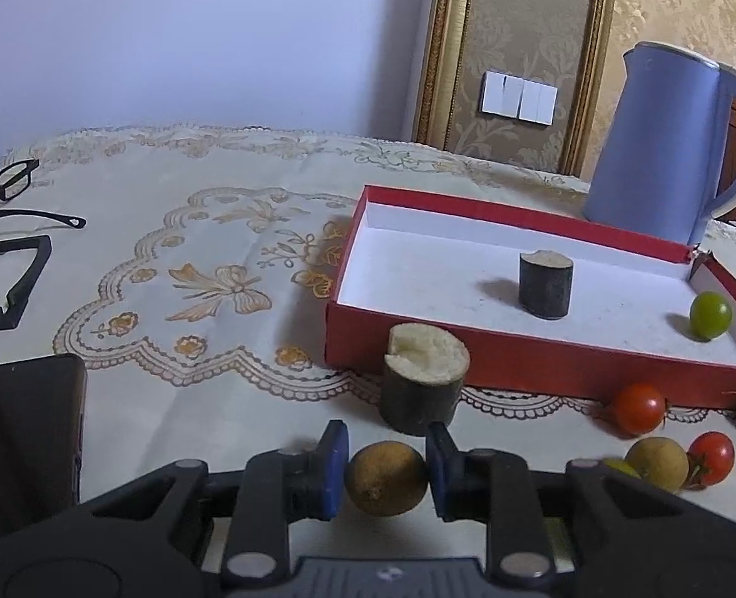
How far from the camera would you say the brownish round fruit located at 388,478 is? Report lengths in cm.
Around 12.5cm
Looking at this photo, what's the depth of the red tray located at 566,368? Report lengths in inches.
Around 7.9in
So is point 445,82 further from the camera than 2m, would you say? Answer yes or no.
No
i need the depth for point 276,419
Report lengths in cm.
Around 18.1cm
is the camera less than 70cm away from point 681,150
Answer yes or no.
Yes
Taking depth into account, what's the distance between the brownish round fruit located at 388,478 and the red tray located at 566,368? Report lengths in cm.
Around 11.5cm
